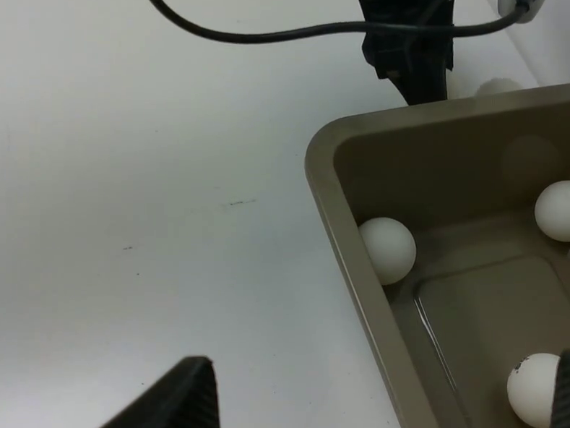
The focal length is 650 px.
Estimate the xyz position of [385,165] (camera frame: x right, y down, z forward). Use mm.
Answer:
(57, -28, 369)

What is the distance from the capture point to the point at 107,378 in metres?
0.350

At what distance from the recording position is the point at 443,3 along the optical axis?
1.132 feet

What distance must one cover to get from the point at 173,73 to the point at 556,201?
0.279 m

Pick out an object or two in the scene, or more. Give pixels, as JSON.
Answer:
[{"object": "looping black cable", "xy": [324, 30]}]

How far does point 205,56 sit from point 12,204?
0.174 m

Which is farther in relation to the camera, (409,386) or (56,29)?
(56,29)

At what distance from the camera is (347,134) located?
1.130 feet

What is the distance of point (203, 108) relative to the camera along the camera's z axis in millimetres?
466

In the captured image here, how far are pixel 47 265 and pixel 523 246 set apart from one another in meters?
0.294

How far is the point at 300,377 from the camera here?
0.357m

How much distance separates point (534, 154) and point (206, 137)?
0.706 feet

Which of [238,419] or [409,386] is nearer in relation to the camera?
[409,386]

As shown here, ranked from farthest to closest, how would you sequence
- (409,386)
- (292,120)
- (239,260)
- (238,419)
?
(292,120) > (239,260) > (238,419) > (409,386)

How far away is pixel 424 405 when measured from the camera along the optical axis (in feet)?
0.841

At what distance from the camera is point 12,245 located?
391 millimetres

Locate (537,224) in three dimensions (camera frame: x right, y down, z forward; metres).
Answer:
(0.169, 0.007, 0.424)

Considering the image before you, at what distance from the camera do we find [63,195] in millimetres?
413
